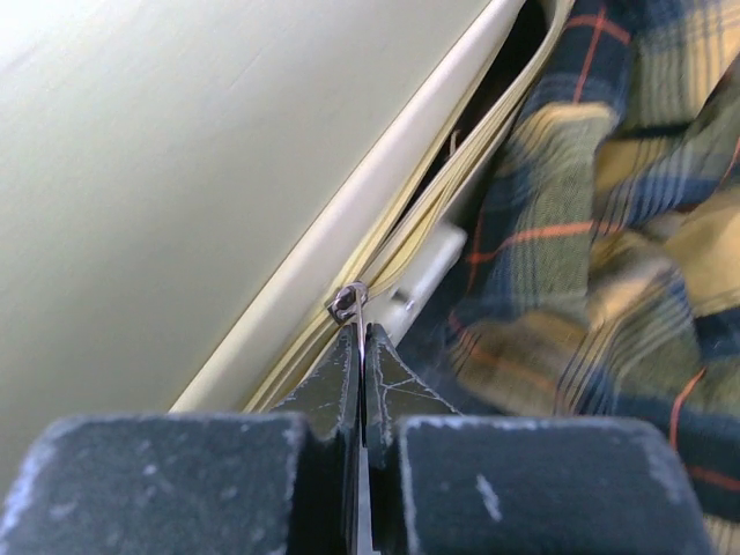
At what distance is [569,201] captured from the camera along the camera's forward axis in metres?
0.154

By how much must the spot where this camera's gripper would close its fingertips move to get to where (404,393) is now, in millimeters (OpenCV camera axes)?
(9, 6, -61)

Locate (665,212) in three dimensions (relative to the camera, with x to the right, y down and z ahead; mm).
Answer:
(115, -26, 175)

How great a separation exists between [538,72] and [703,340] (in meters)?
0.131

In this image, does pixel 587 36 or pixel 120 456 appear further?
pixel 587 36

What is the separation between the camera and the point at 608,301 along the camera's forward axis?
17.4 cm

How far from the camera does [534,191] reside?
16.0 cm

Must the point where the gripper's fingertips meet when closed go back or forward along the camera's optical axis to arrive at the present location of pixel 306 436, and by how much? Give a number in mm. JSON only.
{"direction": "back", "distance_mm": 113}

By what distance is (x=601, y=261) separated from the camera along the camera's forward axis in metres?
0.182

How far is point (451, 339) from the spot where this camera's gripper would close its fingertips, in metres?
0.046

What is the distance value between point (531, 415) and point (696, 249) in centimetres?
11.1

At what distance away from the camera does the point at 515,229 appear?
0.542 ft

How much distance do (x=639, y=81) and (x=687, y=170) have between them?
0.039m

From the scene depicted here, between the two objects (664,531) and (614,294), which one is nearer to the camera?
(664,531)

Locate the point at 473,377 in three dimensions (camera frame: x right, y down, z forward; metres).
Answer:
(0.040, 0.038, 0.174)

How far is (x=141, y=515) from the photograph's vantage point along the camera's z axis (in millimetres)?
30

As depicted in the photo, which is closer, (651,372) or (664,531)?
(664,531)

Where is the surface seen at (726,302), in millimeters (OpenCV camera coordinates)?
(148, 10, 185)

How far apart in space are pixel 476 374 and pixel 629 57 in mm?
132

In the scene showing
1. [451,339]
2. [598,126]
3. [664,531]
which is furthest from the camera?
[451,339]

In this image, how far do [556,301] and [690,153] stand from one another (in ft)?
0.269

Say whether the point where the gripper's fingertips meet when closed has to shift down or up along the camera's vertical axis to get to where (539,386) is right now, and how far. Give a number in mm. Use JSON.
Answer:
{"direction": "down", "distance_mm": 23}

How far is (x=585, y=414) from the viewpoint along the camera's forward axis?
169 millimetres

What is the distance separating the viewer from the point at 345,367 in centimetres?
10.4

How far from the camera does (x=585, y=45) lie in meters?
0.162

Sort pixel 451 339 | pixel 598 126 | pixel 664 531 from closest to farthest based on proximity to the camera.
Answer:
pixel 664 531
pixel 598 126
pixel 451 339

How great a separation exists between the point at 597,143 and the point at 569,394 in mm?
92
